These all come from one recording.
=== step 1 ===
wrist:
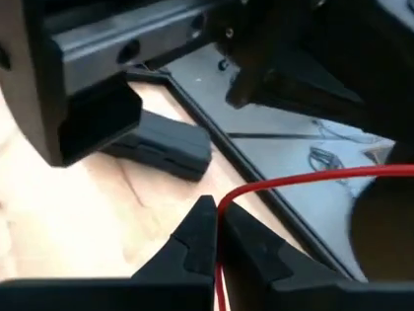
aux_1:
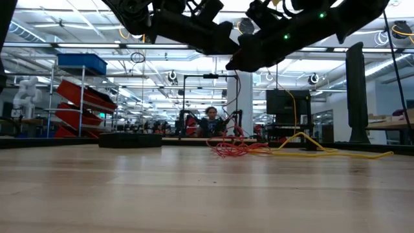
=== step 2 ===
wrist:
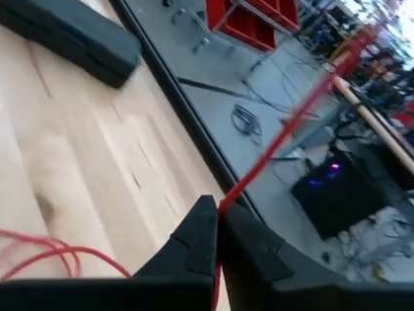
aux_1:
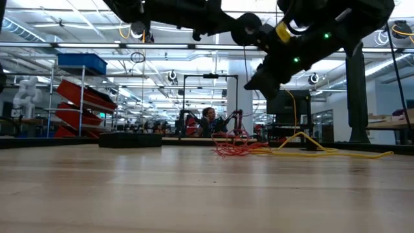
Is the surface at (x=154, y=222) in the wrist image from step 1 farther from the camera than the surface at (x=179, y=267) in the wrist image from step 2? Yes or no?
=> yes
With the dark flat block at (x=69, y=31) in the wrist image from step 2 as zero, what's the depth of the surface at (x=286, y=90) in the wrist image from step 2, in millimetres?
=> 3988 millimetres
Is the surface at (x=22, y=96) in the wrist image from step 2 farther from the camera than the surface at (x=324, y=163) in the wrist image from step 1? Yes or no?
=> no
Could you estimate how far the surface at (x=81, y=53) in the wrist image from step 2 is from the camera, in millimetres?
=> 346 millimetres
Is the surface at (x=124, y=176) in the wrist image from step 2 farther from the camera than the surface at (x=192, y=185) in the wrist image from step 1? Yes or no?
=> no
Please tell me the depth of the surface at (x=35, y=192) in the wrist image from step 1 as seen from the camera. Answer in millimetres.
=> 307 millimetres
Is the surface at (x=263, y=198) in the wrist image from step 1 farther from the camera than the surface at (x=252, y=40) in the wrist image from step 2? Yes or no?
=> no
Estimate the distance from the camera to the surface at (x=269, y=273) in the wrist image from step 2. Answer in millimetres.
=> 61 millimetres
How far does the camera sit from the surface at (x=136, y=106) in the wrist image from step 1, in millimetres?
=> 90 millimetres
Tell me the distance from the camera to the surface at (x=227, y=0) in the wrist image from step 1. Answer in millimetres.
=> 79 millimetres
